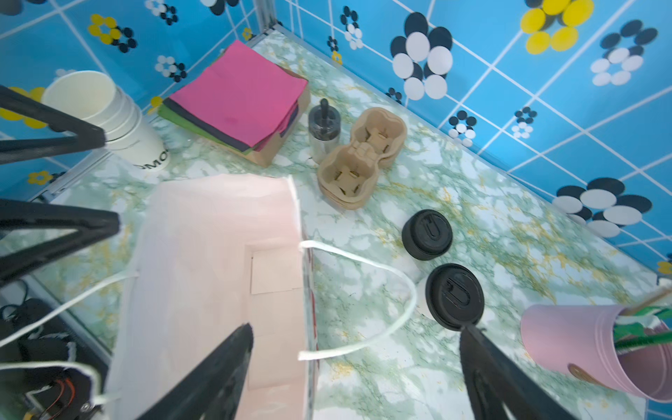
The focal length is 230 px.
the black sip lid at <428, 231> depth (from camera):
44 cm.
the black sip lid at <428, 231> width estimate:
9 cm.
